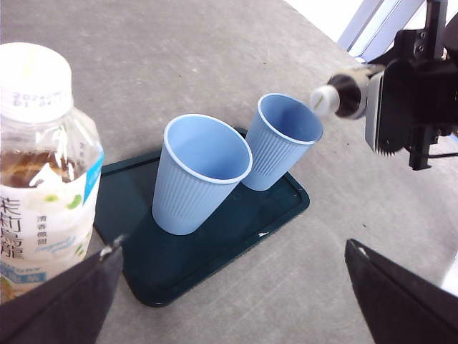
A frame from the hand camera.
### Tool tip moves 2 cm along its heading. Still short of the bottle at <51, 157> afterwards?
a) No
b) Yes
b

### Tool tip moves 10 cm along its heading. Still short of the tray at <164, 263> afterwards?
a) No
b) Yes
b

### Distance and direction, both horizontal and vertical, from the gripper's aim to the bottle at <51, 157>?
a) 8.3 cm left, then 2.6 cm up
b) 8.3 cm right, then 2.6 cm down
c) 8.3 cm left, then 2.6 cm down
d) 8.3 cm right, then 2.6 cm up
a

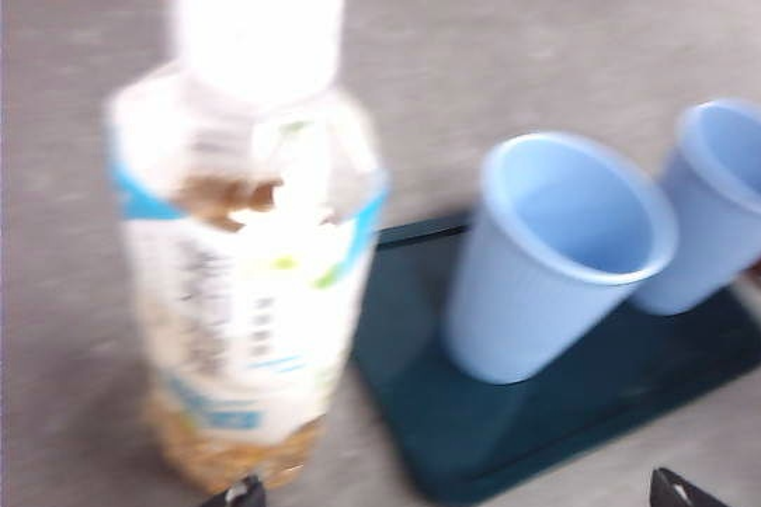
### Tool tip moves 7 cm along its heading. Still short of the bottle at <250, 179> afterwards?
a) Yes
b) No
b

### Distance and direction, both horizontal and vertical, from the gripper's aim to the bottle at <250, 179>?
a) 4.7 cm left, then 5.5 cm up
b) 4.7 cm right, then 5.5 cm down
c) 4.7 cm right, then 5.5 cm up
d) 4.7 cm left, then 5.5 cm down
a

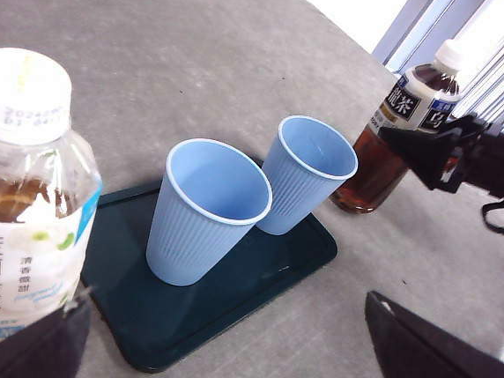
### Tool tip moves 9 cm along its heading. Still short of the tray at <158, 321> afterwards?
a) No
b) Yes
b

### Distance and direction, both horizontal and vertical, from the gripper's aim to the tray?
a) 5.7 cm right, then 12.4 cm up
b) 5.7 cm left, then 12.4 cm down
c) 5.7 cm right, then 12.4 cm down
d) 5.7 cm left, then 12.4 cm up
b

